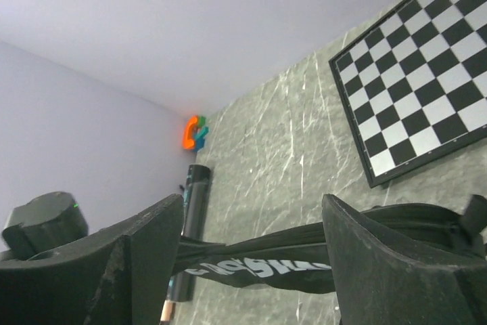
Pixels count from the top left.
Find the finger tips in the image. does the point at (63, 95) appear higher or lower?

In the image, the point at (63, 95) appears higher than the finger tips.

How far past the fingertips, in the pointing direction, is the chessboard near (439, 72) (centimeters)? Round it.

32 centimeters along the approach axis.

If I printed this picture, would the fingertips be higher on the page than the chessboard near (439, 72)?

No.

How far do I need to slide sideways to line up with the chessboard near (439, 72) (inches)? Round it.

Should be 11 inches right.

